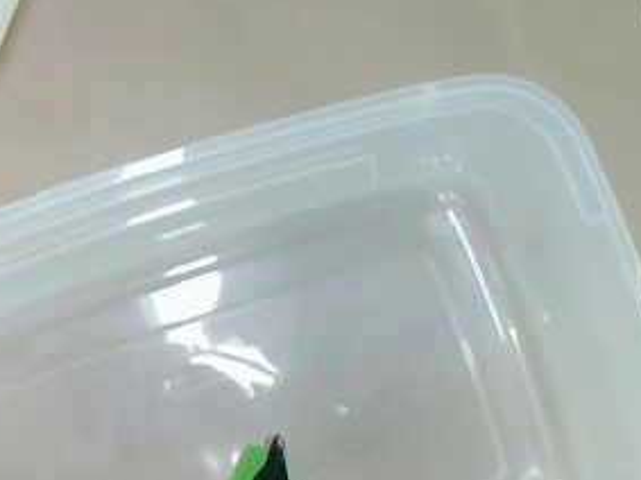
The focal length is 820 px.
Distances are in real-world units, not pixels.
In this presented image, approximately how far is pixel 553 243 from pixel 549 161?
0.142ft

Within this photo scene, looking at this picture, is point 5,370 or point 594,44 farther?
point 594,44

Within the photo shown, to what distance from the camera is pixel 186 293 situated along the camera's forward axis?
0.363m

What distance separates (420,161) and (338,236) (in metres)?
0.059

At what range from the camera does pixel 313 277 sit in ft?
1.204

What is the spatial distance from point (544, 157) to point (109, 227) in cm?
15.7

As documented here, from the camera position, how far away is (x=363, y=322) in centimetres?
36.5

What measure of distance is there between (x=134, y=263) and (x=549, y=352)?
0.189 m

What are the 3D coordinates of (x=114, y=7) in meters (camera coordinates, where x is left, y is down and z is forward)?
(0.102, -0.110, 0.379)

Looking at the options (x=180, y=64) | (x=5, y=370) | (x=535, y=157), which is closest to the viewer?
(x=535, y=157)

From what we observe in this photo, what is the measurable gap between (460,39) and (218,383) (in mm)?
198

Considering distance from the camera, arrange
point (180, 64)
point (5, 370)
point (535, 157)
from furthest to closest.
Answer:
point (180, 64), point (5, 370), point (535, 157)

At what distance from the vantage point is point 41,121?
0.370 m

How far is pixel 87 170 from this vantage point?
14.51 inches

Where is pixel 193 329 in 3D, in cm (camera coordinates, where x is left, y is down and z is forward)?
(5.7, 3.9, 36.1)

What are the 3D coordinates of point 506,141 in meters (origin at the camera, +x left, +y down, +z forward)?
(-0.069, -0.037, 0.301)

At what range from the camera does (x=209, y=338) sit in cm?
36.1

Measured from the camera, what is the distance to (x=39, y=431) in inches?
13.81

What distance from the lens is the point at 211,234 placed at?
0.360 m

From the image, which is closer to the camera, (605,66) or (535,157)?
(535,157)

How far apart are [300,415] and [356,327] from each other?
4.7 centimetres

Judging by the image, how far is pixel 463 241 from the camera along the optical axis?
14.64 inches
